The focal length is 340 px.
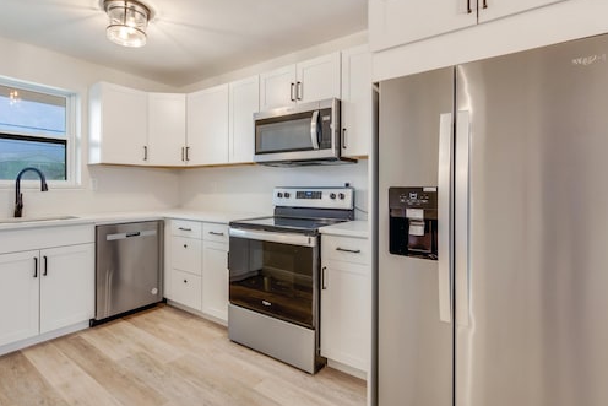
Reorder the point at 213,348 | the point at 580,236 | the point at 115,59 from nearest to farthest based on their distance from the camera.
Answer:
the point at 580,236
the point at 213,348
the point at 115,59

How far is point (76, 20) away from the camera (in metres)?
2.36

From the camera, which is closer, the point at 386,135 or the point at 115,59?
the point at 386,135

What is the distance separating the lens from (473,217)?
1450 mm

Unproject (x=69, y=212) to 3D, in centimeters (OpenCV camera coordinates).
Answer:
(-225, 9, 300)

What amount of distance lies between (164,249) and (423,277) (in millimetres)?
2481

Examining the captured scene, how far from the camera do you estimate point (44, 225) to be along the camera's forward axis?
2.28 meters

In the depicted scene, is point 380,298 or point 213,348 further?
point 213,348

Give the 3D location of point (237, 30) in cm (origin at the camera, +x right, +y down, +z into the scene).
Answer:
(-55, -138, 266)

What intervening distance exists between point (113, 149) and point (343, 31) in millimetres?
2317

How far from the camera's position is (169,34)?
2679 millimetres

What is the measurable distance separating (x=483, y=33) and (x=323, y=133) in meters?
1.15

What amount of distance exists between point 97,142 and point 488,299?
3.28 meters

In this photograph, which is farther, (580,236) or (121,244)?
(121,244)

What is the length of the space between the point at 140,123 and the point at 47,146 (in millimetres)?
875

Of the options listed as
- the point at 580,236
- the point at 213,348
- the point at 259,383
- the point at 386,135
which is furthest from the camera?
the point at 213,348

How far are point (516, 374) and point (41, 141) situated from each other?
3839 mm

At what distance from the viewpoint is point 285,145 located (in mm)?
2633

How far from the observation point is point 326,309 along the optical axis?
217 cm

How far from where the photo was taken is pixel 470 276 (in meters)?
1.46

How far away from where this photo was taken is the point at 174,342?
2.47 metres

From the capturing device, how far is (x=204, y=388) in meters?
1.94

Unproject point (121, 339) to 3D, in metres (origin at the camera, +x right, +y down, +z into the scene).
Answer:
(-1.43, 1.07, 2.48)
